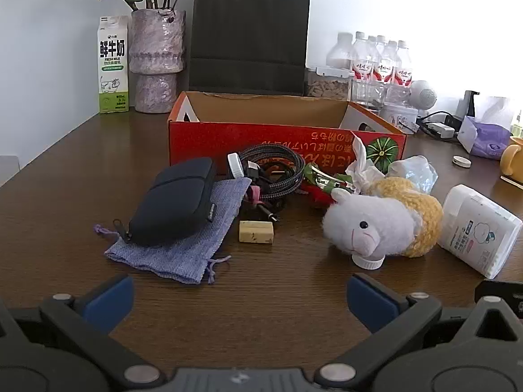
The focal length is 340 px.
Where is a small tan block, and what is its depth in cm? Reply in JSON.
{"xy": [256, 231], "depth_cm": 30.3}
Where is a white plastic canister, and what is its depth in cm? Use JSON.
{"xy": [479, 228], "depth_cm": 25.8}
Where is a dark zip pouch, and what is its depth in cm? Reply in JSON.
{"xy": [175, 201], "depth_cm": 28.4}
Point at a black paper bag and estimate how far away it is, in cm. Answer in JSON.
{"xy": [251, 33], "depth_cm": 66.8}
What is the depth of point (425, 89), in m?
0.759
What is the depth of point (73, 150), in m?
0.506
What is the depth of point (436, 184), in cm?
46.5
